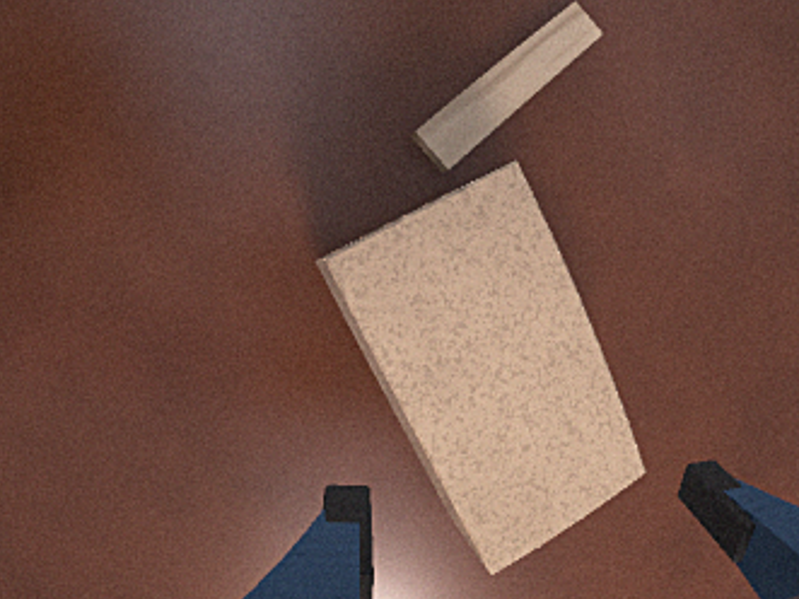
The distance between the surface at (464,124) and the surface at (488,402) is 8.8 centimeters.
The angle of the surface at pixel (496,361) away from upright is 90 deg.
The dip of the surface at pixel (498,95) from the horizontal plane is 0 deg.
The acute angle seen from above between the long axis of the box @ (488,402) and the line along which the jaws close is 62 deg.
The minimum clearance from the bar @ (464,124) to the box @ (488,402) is 0.7 centimeters.
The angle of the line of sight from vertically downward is 12 deg.
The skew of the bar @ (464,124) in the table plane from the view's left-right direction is 42 deg.
